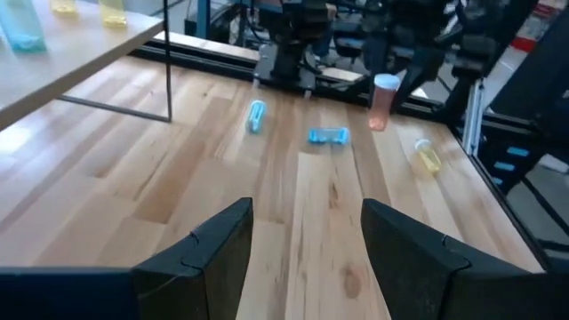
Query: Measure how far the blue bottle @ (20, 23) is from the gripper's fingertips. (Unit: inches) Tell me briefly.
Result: The distance separating the blue bottle @ (20, 23) from the fingertips is 10.6 in.
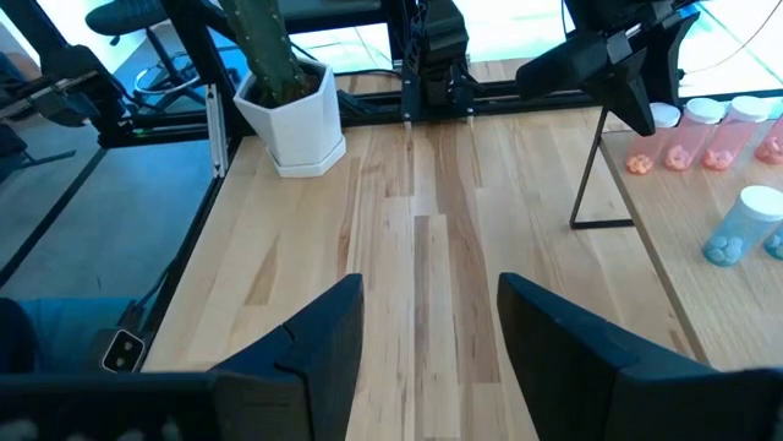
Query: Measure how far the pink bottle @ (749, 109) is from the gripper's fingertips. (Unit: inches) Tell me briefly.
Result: The distance separating the pink bottle @ (749, 109) from the fingertips is 13.9 in.
